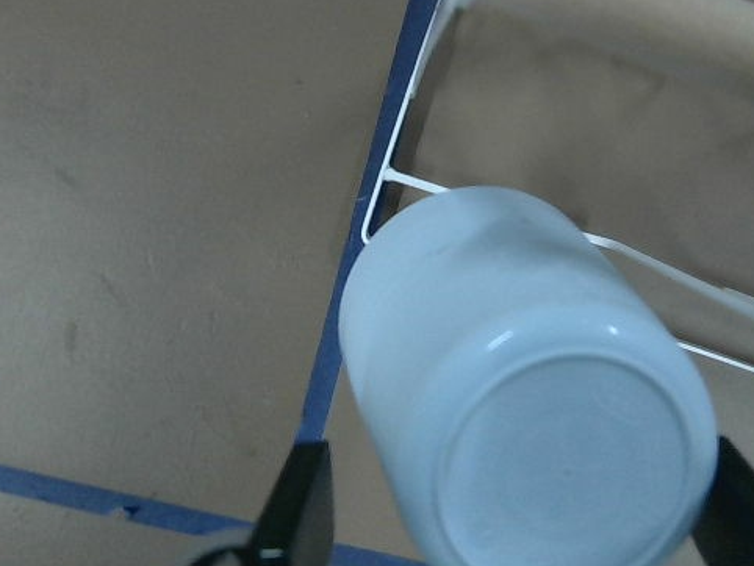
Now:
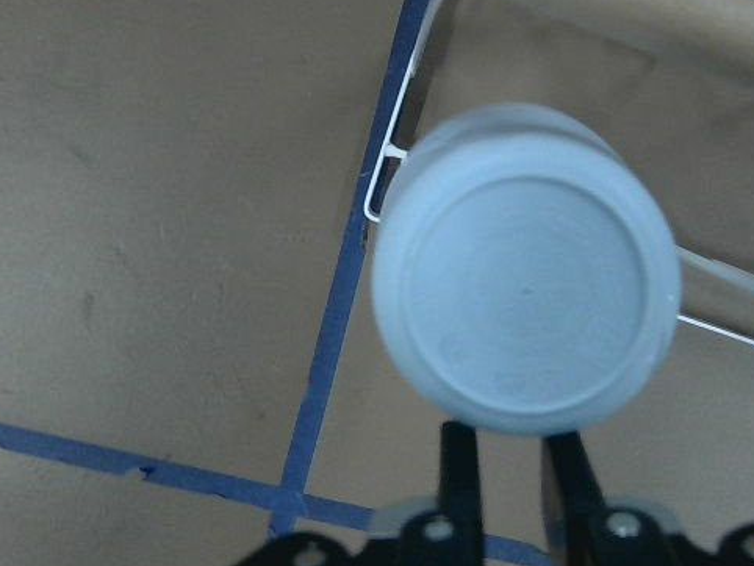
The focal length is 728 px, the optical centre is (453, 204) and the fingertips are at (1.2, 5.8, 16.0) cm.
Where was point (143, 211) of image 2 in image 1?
[130, 237]
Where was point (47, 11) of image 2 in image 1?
[33, 29]
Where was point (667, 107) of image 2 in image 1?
[676, 129]
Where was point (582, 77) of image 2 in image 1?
[588, 99]
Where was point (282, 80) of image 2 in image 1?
[277, 101]
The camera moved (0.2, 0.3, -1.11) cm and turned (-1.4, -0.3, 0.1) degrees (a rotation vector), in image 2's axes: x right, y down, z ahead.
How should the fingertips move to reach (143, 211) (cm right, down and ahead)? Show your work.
Match in image 1: (130, 237)
Lens distortion: small
With the camera's turn undone = (130, 237) rotated by (1.4, 0.3, -0.1) degrees = (135, 220)
Shift in y = 220 - 211 = 9 px, too small to triangulate
Depth ≈ 27.8 cm
Right of the camera = (x - centre x) × depth / focal length = (143 - 453) × 27.8 / 728 = -11.8 cm
Down from the camera = (y - centre y) × depth / focal length = (211 - 204) × 27.8 / 728 = 0.3 cm
From the fingertips = (right, down, depth) - fingertips = (-11.8, 0.3, 27.8) - (1.2, 5.8, 16.0) = (-13.0, -5.5, 11.8) cm
Between the fingers? no
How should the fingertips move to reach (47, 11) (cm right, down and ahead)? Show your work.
Match in image 1: (33, 29)
Lens distortion: small
With the camera's turn undone = (33, 29) rotated by (1.4, 0.3, -0.1) degrees = (35, 11)
Shift in x = 35 - 47 = -12 px
Pixels from centre = 35 - 453 = -418 px
Depth = (focal length × move right - pixels from centre × move ahead) / shift = (728 × 0.2 - (-418) × (-1.11)) / (-12) = (145.6 - 463.98) / (-12) = -318.38 / (-12) = 26.5 cm
Right of the camera = (x - centre x) × depth / focal length = (47 - 453) × 26.5 / 728 = -14.8 cm
Down from the camera = (y - centre y) × depth / focal length = (11 - 204) × 26.5 / 728 = -7.0 cm
From the fingertips = (right, down, depth) - fingertips = (-14.8, -7.0, 26.5) - (1.2, 5.8, 16.0) = (-16.0, -12.8, 10.5) cm
Between the fingers? no
